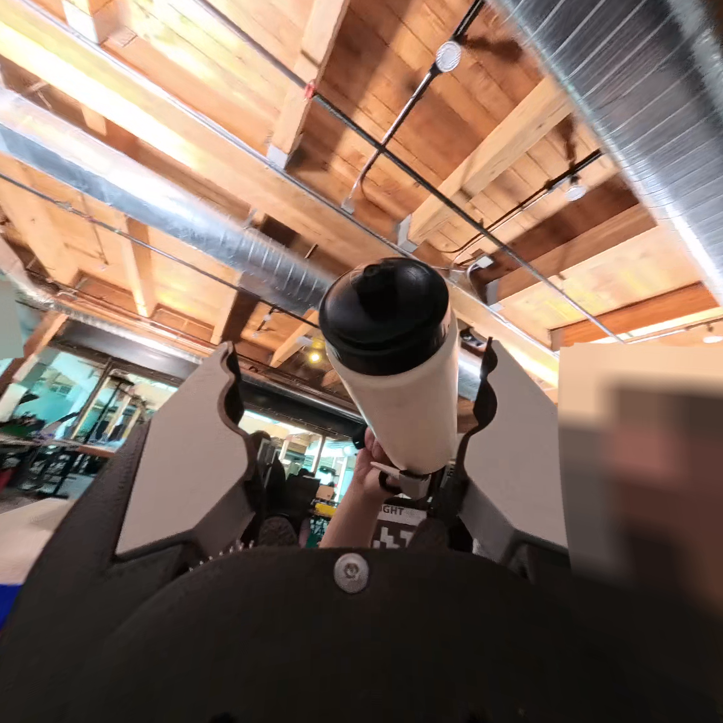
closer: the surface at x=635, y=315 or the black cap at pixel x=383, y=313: The black cap at pixel x=383, y=313.
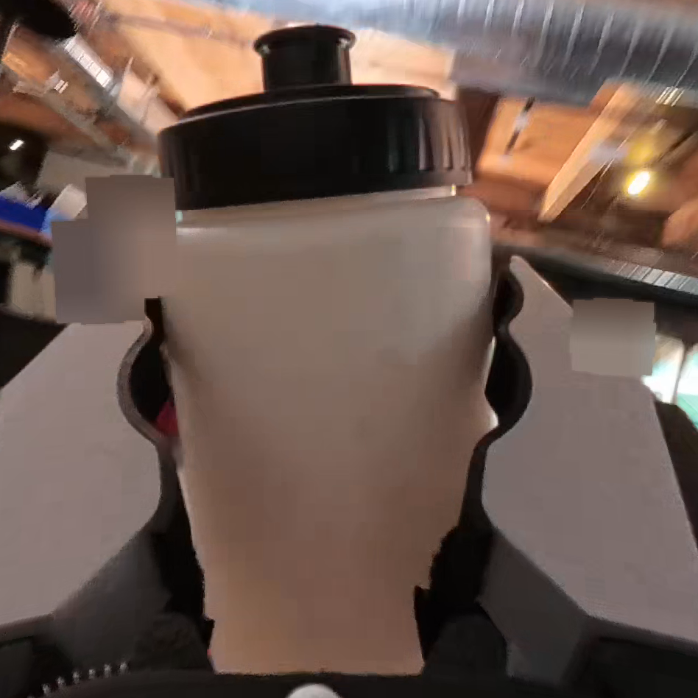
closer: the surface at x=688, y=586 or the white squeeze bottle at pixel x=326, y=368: The surface at x=688, y=586.
